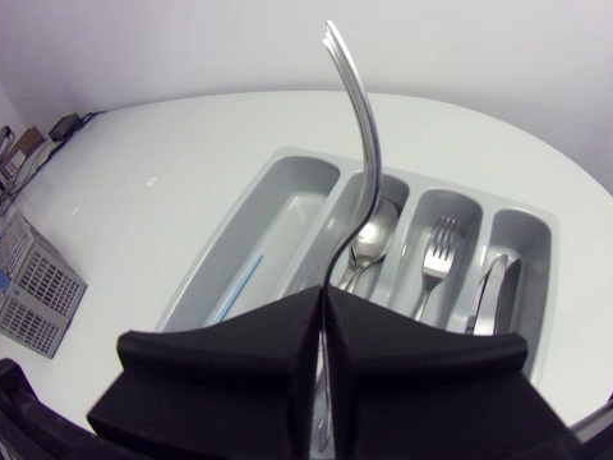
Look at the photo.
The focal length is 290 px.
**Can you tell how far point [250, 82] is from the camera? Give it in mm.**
545 mm

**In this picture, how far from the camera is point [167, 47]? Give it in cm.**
52.5 cm

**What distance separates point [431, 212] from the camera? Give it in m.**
0.242 m

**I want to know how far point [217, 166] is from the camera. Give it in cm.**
41.0 cm

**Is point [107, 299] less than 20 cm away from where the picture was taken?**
Nope

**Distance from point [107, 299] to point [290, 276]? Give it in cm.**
27.8 cm

